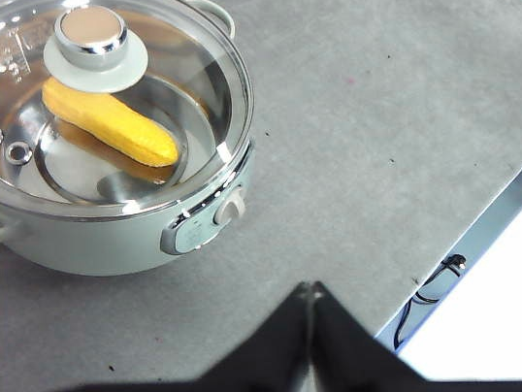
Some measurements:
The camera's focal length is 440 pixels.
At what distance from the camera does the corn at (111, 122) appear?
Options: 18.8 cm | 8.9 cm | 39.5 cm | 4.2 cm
39.5 cm
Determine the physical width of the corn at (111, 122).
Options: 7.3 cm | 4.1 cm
4.1 cm
